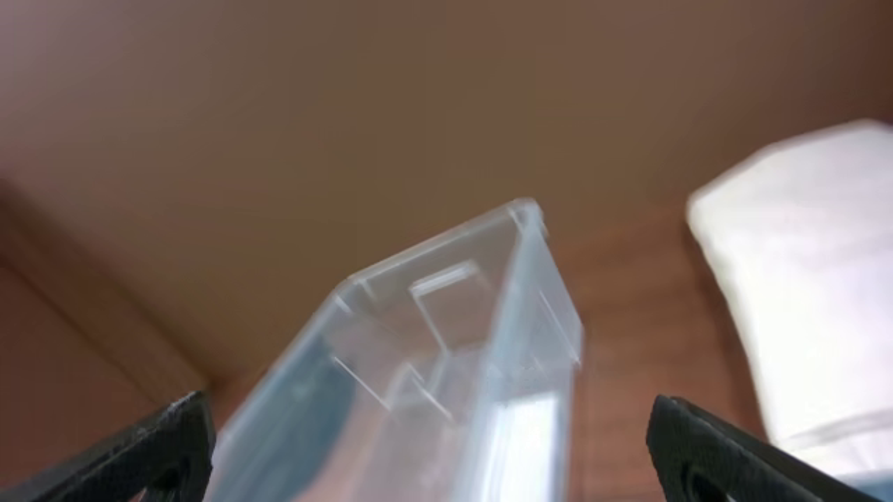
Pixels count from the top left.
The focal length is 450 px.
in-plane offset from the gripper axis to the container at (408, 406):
0.040 meters left, 0.298 meters down
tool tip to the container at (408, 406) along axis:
0.314 meters
